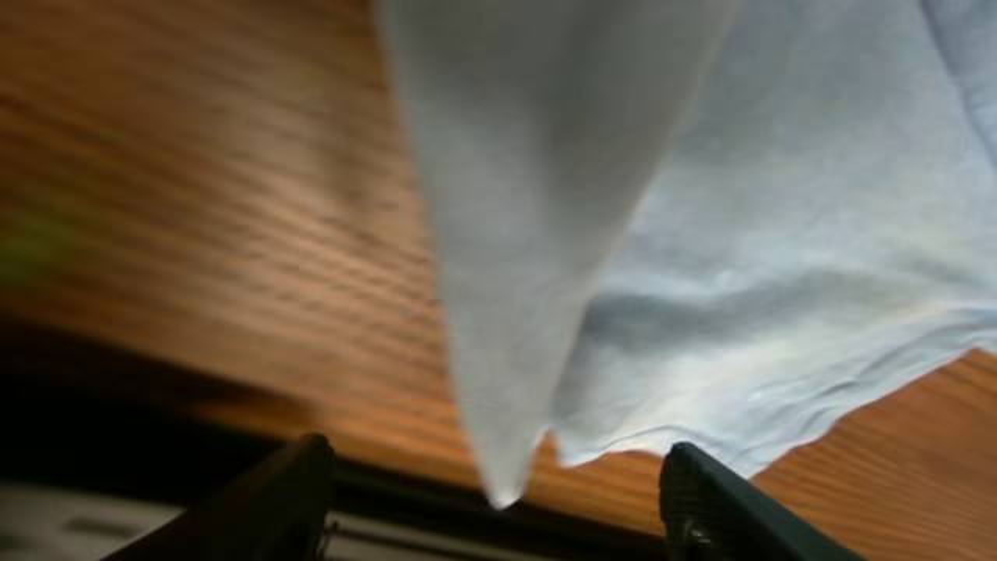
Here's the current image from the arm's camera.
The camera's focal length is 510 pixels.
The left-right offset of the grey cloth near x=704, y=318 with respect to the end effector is 5.3 centimeters to the right.
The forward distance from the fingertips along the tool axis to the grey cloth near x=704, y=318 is 4.2 centimeters.
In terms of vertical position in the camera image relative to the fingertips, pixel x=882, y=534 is further down.
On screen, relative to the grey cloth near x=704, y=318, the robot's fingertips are lower.
